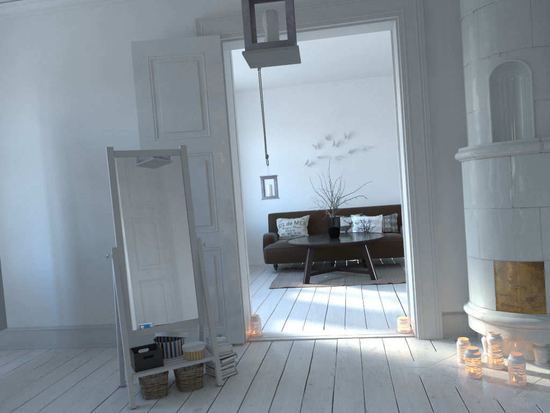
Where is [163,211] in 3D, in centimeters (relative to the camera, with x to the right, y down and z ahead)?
(-70, -3, 296)

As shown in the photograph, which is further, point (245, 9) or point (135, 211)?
point (135, 211)

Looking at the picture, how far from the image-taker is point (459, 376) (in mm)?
2766

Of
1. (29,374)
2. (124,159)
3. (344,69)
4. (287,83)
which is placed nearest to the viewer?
(124,159)

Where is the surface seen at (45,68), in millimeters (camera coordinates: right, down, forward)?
(-1864, -1189, 3865)

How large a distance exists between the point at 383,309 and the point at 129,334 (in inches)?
96.8

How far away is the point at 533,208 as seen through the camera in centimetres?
277

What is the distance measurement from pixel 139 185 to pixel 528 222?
7.63ft

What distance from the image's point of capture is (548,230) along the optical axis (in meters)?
2.77

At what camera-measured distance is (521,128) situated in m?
2.91

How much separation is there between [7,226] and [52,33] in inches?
64.2

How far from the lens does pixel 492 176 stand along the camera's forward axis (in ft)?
9.48

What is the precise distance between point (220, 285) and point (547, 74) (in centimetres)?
257

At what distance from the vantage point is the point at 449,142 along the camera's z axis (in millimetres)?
3426

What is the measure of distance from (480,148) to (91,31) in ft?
9.97

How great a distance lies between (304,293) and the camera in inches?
210

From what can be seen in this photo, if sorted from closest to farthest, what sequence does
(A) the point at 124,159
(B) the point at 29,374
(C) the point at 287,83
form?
(A) the point at 124,159, (B) the point at 29,374, (C) the point at 287,83

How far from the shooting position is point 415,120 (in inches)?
134

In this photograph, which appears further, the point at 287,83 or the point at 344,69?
the point at 287,83

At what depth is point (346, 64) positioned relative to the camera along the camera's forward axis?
6487mm

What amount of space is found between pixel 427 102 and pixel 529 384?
75.4 inches

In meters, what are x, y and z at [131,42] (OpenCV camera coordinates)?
(-1.06, -1.28, 3.54)

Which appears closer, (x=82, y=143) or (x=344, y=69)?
(x=82, y=143)
